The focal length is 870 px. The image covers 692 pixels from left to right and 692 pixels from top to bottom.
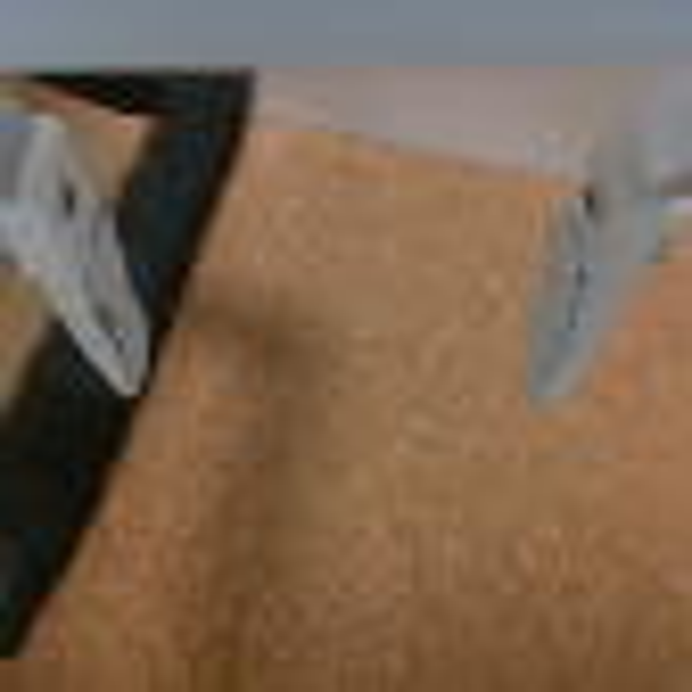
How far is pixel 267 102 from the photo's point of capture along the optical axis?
0.521m

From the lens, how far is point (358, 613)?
358mm

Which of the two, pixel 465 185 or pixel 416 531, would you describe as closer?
pixel 416 531

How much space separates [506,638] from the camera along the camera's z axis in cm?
36.0

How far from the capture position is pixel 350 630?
0.353 metres

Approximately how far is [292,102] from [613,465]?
0.916ft

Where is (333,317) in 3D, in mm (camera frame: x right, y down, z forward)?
(-11, -16, 446)

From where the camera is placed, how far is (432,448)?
40.9 cm

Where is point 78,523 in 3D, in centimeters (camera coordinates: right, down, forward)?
(-11.0, 7.0, 34.7)

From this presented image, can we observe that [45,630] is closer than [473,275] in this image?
Yes

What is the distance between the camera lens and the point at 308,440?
0.402 metres

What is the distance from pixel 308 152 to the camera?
51.6cm

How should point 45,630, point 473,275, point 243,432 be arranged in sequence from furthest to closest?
point 473,275, point 243,432, point 45,630

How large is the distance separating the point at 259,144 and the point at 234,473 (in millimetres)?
218

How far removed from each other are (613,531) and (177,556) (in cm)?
19.5

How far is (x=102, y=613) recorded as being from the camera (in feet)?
1.132

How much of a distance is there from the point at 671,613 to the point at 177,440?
228mm

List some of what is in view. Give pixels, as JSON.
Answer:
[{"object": "dark bar", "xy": [70, 407]}]
